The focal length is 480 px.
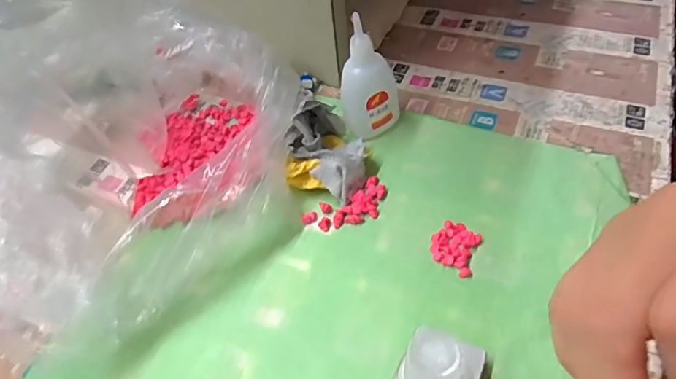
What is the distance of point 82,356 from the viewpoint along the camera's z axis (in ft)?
0.914

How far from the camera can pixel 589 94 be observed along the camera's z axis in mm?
382

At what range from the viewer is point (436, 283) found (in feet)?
0.954

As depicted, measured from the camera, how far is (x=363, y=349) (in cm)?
26.8

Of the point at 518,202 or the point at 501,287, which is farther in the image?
the point at 518,202

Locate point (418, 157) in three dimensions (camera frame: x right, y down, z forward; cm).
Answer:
(6.1, -2.4, 36.0)

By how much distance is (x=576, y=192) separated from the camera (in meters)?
0.325

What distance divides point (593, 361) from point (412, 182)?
0.220 meters

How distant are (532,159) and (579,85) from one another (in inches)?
3.73

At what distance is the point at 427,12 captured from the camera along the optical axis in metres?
0.481

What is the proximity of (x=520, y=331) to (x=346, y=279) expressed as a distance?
10.4 cm

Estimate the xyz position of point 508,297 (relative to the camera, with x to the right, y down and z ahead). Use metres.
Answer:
(0.100, 0.063, 0.280)

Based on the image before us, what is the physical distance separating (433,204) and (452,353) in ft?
0.429

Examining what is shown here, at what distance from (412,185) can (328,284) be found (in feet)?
0.320

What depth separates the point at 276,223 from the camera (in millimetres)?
316

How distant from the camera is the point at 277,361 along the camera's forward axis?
0.882 feet

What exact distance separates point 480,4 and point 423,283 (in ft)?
1.043

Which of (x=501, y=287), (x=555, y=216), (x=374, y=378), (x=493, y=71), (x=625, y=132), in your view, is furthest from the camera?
(x=493, y=71)

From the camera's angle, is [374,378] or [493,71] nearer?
[374,378]

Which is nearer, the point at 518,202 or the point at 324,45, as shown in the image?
the point at 518,202

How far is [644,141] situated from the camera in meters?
0.344

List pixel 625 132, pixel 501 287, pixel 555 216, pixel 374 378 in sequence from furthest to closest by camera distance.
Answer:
pixel 625 132
pixel 555 216
pixel 501 287
pixel 374 378

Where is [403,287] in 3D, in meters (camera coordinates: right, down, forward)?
(0.040, 0.060, 0.291)
